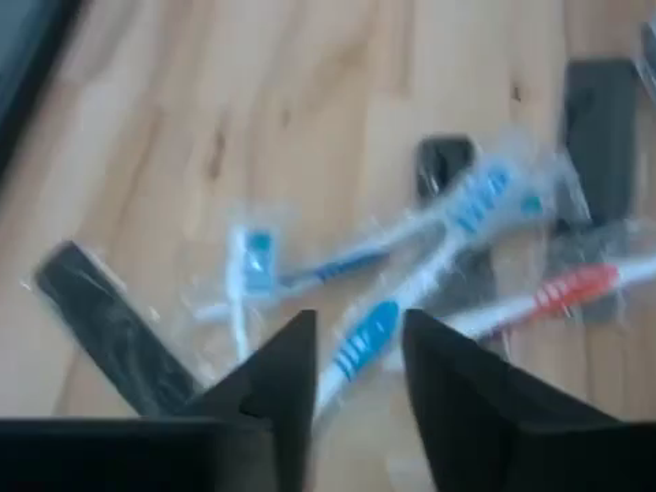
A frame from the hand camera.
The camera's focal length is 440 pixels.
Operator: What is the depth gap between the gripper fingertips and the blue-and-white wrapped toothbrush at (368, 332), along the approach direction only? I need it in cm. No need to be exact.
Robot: Still 6 centimeters.
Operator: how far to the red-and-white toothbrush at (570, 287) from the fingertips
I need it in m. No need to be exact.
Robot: roughly 0.11 meters
